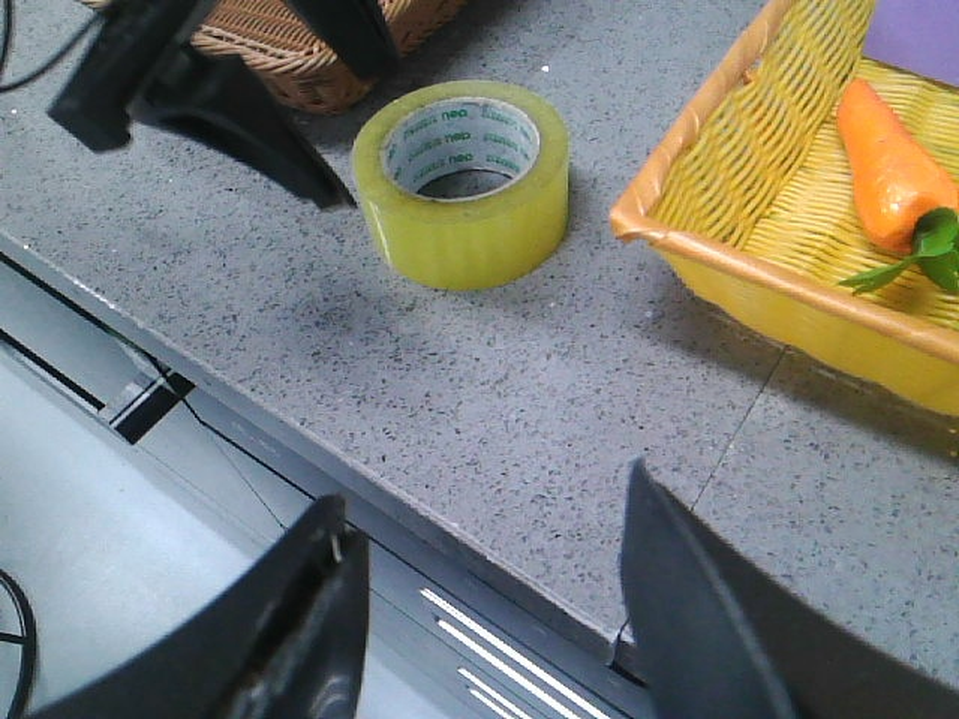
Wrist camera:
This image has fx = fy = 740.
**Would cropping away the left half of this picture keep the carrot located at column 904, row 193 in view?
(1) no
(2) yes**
(2)

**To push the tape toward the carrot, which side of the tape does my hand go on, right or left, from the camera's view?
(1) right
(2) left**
(2)

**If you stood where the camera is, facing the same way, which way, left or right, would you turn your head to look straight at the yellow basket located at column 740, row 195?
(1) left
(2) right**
(2)

